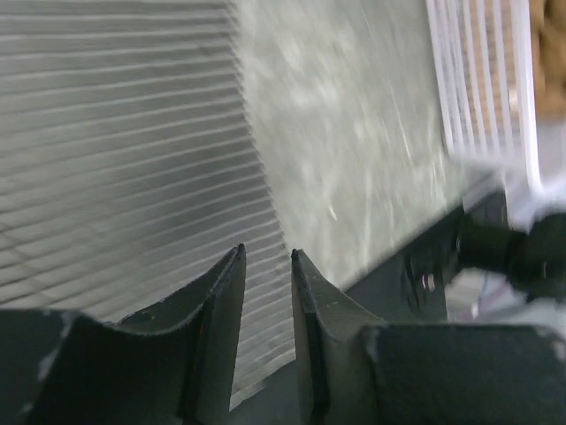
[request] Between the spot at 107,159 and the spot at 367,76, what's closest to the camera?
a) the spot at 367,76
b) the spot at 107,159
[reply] b)
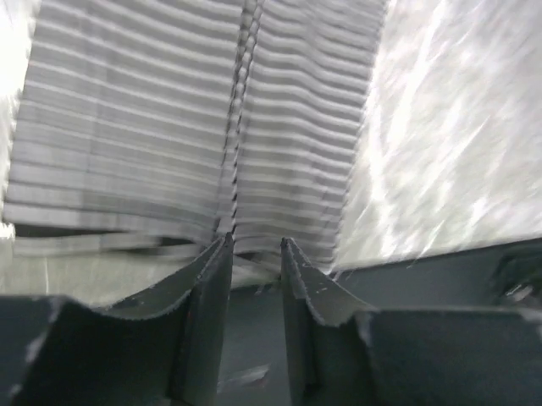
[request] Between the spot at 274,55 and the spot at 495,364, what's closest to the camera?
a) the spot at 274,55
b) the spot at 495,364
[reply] b)
